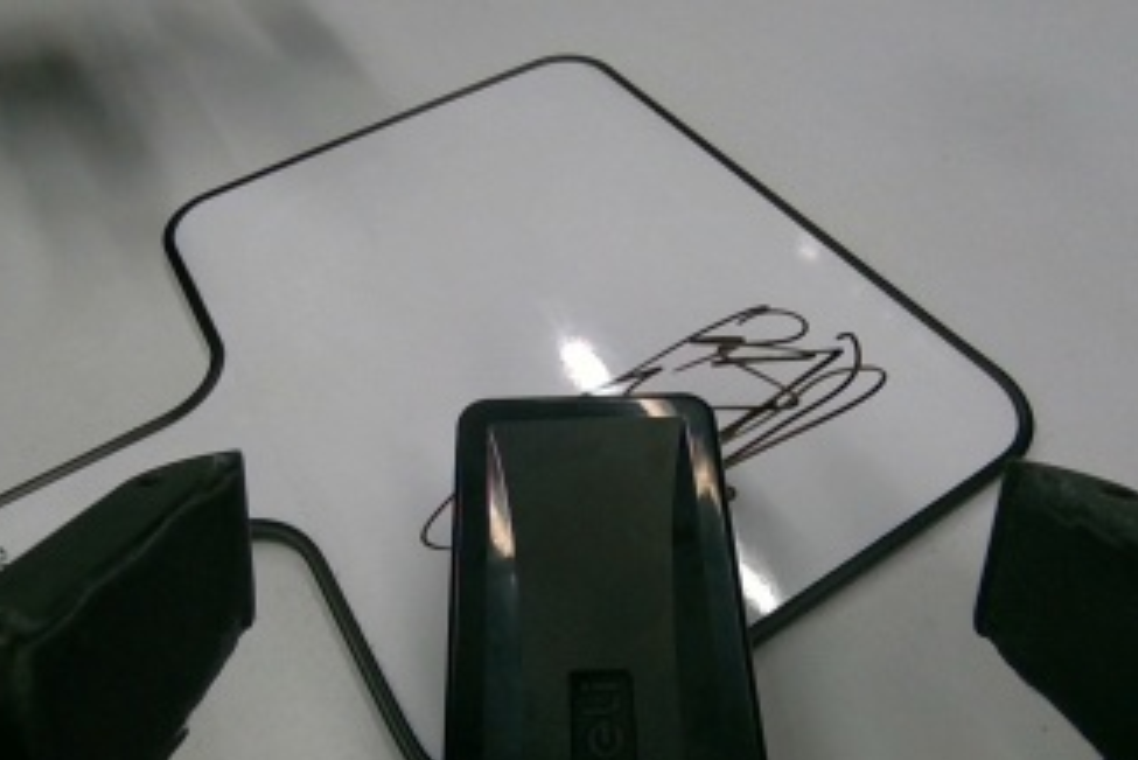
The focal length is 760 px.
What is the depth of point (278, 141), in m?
0.267
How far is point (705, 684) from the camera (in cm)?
12.0
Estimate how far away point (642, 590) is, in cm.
12.9
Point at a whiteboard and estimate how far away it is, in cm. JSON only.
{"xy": [495, 264], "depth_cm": 22.1}
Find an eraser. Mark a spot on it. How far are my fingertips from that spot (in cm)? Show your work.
Where the fingertips would meet: at (594, 464), depth ≈ 11.2 cm
Eraser: at (590, 614), depth ≈ 12.7 cm
Ahead = object depth - fingertip depth = 12.7 - 11.2 = 1.5 cm
Right of the fingertips ≈ 0.0 cm
Down from the fingertips ≈ 2.6 cm
Total distance = √(ahead² + right² + down²) = √(1.5² + 0.0² + 2.6²) = 3.0 cm
